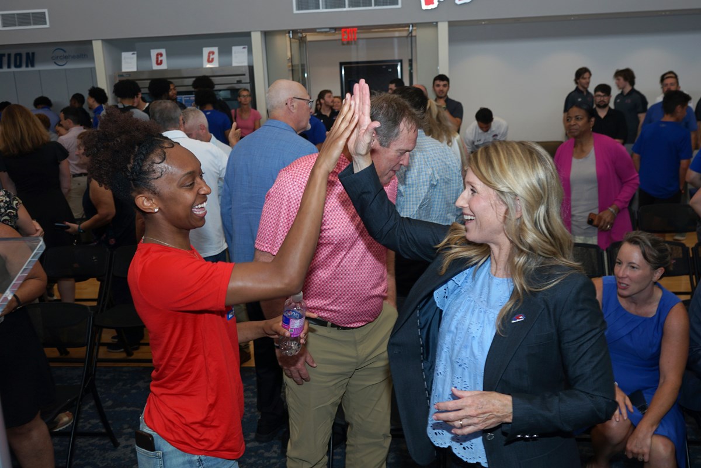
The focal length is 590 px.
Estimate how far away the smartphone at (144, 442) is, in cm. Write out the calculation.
Edges: (135, 431), (155, 450)
Physical span across the view ≈ 7.9 cm
Span in the image = sqrt((155 - 135)^2 + (450 - 431)^2) = 28 px
Distance = focal length * physical span / span in the image = 590 * 7.9 / 28 = 166.5 cm
